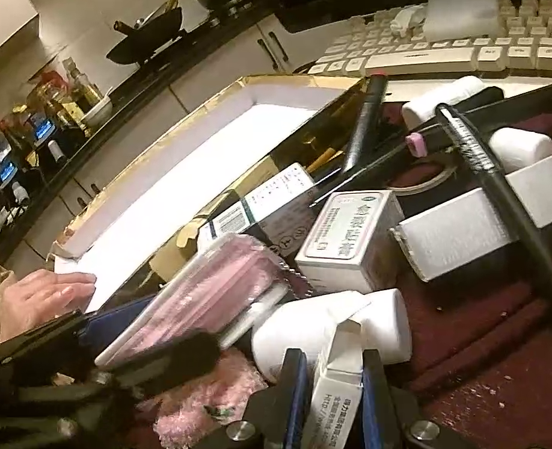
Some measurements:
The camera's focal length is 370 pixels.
From the viewpoint of this photo, point <88, 287> is 12.3 inches away.
From the lens, point <432, 309> is about 6.0 inches away.
Looking through the camera, point <165, 46> is about 50.4 inches away.
